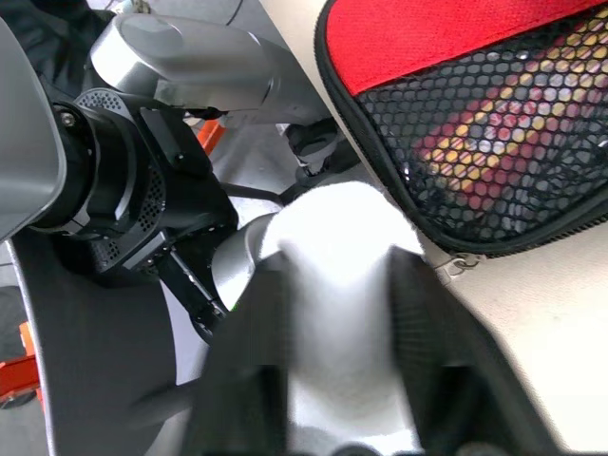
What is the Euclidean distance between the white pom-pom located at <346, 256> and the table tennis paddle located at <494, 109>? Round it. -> approx. 0.09 metres
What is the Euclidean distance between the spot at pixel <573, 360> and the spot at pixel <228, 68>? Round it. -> approx. 0.32 metres
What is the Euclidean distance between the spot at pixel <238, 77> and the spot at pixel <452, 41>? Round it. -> approx. 0.25 metres
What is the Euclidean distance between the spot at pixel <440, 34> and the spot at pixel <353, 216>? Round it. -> approx. 0.09 metres
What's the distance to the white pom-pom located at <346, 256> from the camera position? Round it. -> approx. 0.09 metres
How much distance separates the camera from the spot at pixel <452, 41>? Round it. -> approx. 0.13 metres
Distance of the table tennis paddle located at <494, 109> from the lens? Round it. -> approx. 0.13 metres
